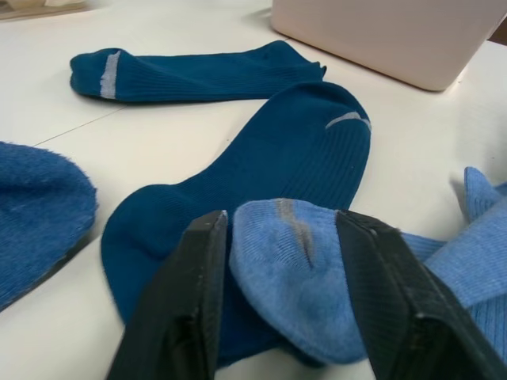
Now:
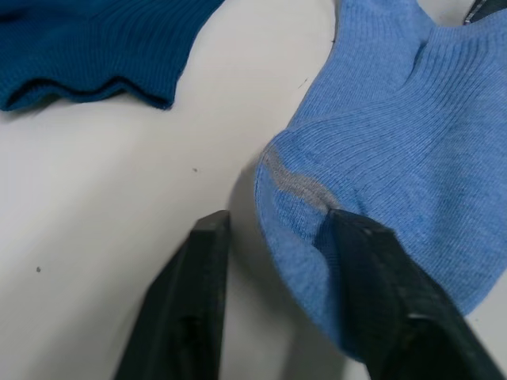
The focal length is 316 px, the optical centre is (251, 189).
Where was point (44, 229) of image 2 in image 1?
out of view
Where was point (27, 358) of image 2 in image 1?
out of view
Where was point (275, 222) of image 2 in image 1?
moved
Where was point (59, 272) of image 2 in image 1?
out of view
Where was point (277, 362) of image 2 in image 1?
out of view
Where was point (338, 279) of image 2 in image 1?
moved
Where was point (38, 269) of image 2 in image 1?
out of view
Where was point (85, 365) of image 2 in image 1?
out of view
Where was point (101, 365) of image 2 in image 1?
out of view
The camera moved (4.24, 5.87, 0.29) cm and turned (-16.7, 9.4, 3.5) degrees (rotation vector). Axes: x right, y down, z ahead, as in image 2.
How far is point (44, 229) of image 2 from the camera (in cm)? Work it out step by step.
Match in image 1: out of view, so can't triangulate
Depth by eye ≈ 9.1 cm
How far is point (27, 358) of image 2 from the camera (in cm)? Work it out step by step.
Match in image 1: out of view, so can't triangulate
Depth by eye ≈ 7.5 cm
